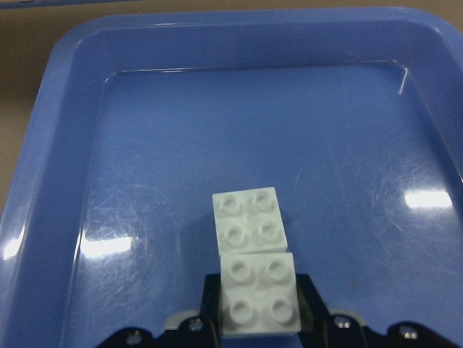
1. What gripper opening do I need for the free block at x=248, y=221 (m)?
0.031
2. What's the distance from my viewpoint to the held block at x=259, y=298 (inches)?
5.5
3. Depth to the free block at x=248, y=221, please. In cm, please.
15.9
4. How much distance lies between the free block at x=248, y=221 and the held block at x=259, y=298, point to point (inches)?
1.4
